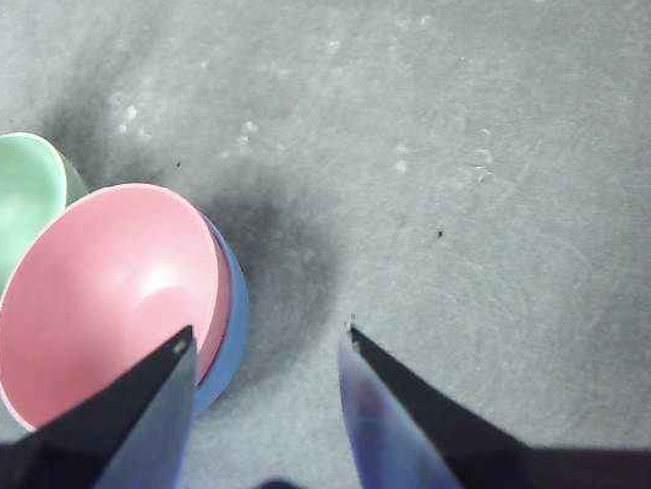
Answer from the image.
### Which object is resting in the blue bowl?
The pink bowl is resting in the blue bowl.

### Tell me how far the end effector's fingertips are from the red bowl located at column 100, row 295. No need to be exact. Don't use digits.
eleven inches

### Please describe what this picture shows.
The picture shows a pink bowl nested in a blue one beside a green bowl on a grey surface, with the two fingers of a gripper visible at the bottom.

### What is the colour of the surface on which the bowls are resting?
The surface is grey.

